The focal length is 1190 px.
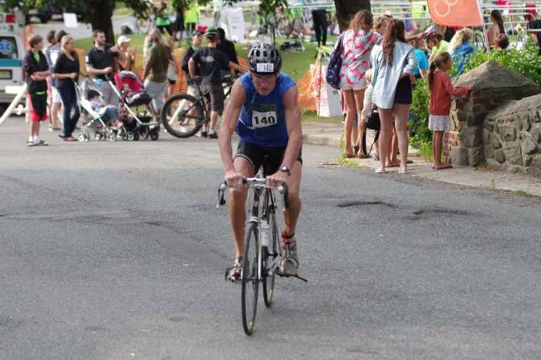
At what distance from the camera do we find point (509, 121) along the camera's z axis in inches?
536

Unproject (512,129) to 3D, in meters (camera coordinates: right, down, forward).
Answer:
(2.75, -0.57, 13.55)

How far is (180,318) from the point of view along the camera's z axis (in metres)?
7.08

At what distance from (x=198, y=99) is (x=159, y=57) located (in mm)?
2071

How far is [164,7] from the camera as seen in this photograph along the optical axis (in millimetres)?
37281

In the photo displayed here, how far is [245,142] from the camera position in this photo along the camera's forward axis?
24.9 feet

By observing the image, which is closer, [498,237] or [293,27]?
[498,237]

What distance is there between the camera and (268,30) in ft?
141

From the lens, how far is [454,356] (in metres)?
6.17

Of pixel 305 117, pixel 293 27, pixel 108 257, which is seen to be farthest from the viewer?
pixel 293 27

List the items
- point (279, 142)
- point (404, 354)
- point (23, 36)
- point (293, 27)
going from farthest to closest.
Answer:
point (293, 27) > point (23, 36) > point (279, 142) > point (404, 354)

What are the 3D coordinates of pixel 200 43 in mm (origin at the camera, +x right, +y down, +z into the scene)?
(-1227, -2402, 21000)

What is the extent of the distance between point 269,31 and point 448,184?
30.2 meters

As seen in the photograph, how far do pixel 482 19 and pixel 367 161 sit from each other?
3410 mm

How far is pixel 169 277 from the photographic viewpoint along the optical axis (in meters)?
8.40

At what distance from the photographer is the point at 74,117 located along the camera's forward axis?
66.3ft

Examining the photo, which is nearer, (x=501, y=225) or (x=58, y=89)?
(x=501, y=225)

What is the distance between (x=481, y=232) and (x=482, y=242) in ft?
1.65

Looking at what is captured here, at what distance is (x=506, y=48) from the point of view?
17453 mm

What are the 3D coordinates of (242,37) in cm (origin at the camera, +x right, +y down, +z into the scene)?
(-101, -512, 4291)

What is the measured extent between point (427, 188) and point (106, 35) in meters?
22.5

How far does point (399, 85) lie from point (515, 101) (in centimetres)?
150

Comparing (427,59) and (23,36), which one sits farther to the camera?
(23,36)
